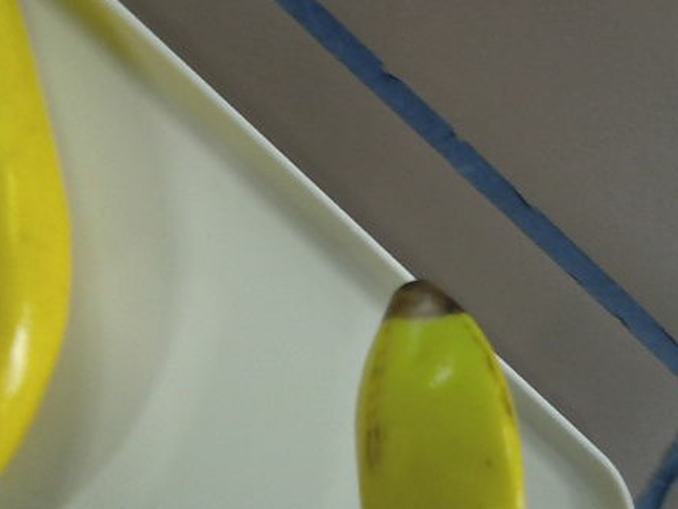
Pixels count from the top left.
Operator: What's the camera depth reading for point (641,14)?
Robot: 25.8 cm.
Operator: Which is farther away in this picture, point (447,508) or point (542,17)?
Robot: Point (542,17).
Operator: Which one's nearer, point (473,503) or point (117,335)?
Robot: Point (473,503).
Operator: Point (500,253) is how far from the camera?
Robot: 24.3 cm.
